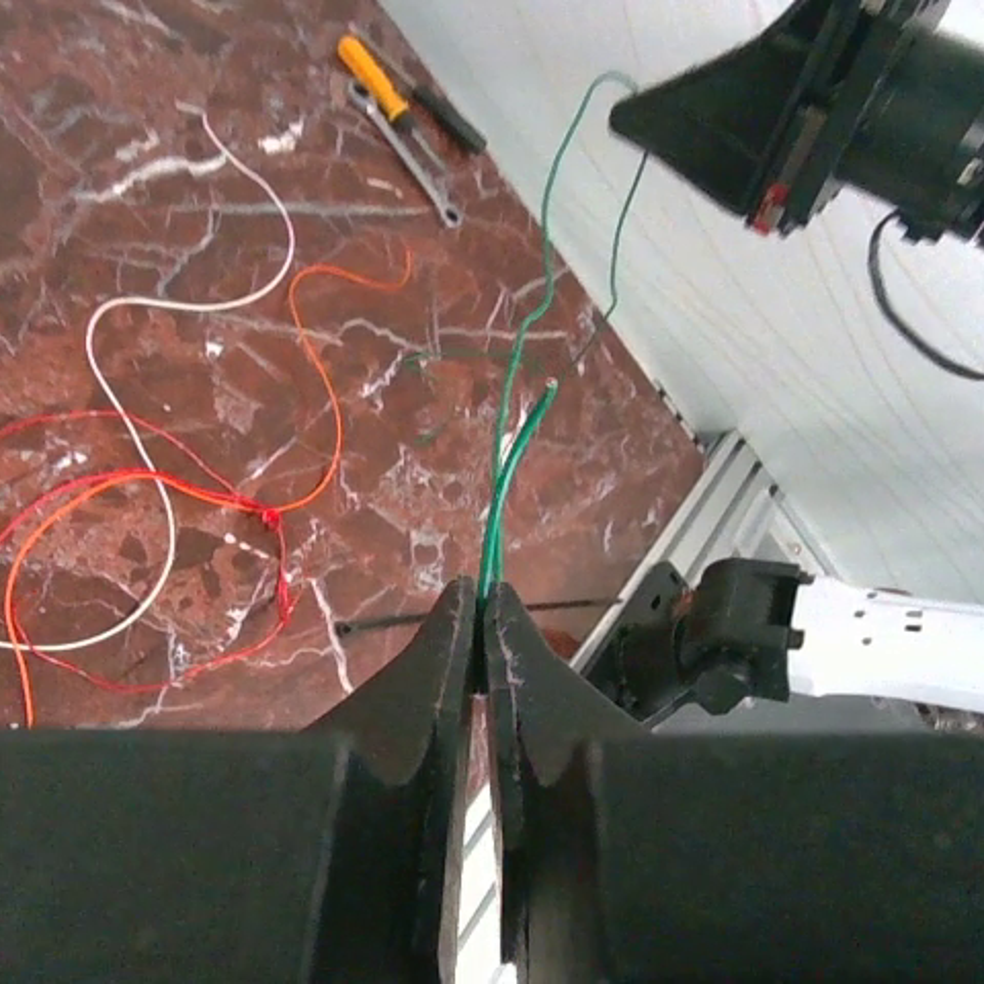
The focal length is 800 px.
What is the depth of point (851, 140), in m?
0.278
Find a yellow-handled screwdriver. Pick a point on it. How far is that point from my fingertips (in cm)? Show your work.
Where the fingertips would meet: pixel (448, 591), depth ≈ 15.0 cm
Yellow-handled screwdriver: pixel (353, 56), depth ≈ 62.8 cm
Forward = object depth - fingertip depth = 62.8 - 15.0 = 47.8 cm
Right of the fingertips ≈ -9.5 cm
Down from the fingertips ≈ -36.3 cm
Distance = sqrt(forward^2 + right^2 + down^2) = sqrt(47.8^2 + (-9.5)^2 + (-36.3)^2) = 60.8 cm
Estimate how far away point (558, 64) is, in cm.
69.7
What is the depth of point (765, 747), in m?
0.034
